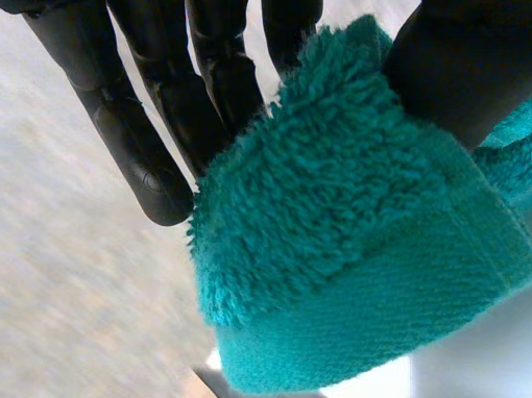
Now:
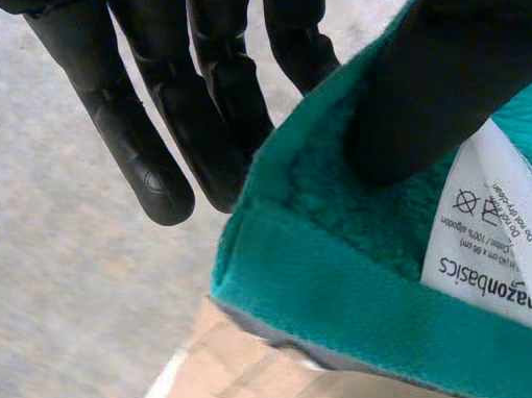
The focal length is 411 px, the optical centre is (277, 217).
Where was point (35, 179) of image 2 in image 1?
[26, 253]
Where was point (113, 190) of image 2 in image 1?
[101, 259]
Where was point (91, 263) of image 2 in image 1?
[79, 334]
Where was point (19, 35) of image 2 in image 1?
[15, 118]
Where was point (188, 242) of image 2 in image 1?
[177, 308]
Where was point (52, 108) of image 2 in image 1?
[44, 184]
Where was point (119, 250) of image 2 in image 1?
[108, 320]
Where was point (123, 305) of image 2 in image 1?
[112, 376]
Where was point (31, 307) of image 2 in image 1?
[17, 383]
